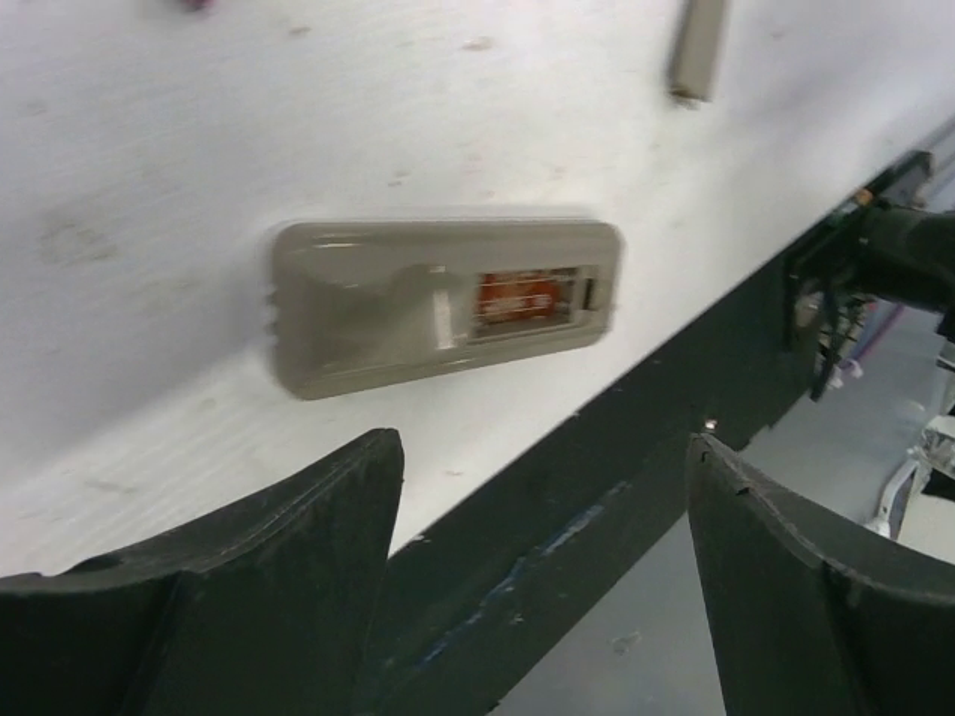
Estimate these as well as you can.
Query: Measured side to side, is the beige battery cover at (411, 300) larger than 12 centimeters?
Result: No.
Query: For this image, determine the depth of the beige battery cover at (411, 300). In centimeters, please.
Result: I'd estimate 18.7 centimeters.
